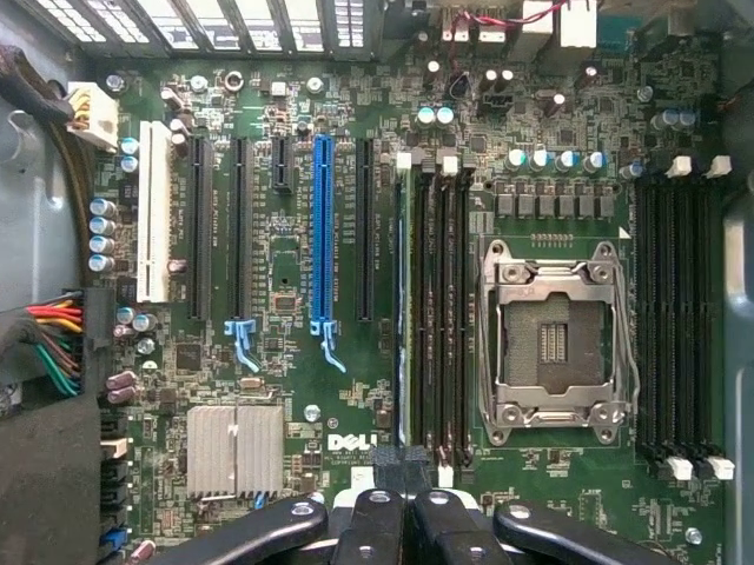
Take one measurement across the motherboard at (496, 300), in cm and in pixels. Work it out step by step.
True span ≈ 30.8 cm
Edge pixels: (118, 302), (718, 300)
Span in pixels = sqrt((718 - 118)^2 + (302 - 300)^2) = 600 px
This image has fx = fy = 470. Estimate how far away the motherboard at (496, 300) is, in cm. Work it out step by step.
Depth = focal length * true span / span in pixels = 470 * 30.8 / 600 = 24.1 cm
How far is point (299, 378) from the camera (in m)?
0.234
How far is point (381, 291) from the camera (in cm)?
23.7
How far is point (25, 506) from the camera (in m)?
0.162
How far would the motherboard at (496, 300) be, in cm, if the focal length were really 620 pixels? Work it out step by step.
Depth = focal length * true span / span in pixels = 620 * 30.8 / 600 = 31.8 cm
